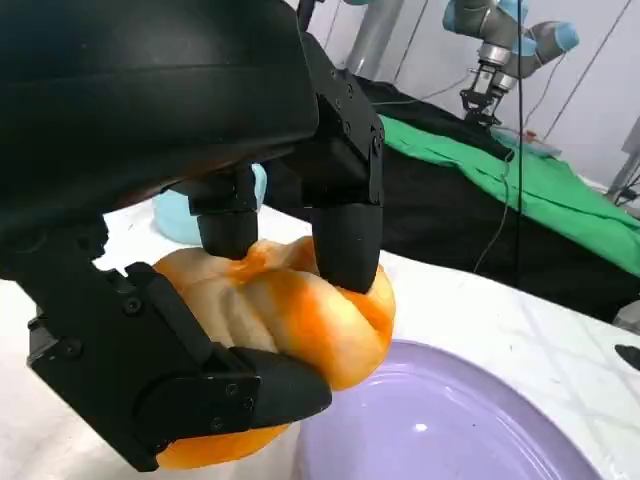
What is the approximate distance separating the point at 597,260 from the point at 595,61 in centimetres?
153.2

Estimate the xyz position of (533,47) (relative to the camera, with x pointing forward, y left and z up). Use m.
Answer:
(1.075, -0.575, 0.538)

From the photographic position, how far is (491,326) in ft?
1.434

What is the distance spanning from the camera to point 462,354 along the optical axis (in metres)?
0.370

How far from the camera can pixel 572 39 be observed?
3.564 feet

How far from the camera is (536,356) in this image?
410 millimetres

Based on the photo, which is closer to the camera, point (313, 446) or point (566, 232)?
point (313, 446)

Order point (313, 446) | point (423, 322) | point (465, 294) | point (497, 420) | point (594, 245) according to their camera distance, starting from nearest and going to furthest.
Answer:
point (313, 446) < point (497, 420) < point (423, 322) < point (465, 294) < point (594, 245)

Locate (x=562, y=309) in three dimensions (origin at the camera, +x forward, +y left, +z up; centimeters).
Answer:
(54.2, -32.9, -9.5)

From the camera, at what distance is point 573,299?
2.339 ft

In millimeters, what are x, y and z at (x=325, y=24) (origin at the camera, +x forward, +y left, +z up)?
(1805, -2, 1005)

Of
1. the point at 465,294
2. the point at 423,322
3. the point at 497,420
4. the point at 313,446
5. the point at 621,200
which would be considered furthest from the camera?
the point at 621,200

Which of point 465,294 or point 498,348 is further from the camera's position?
point 465,294

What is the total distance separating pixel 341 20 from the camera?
5.861 ft

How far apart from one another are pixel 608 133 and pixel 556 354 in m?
1.879

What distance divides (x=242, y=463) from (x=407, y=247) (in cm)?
57.3

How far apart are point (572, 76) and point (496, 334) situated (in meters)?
1.851

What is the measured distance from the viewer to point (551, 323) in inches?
19.41

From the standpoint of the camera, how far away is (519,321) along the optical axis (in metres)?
0.469

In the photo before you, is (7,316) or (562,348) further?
(562,348)

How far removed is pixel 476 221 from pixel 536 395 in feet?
1.287

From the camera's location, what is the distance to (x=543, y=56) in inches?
44.10

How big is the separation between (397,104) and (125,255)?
2.989 ft
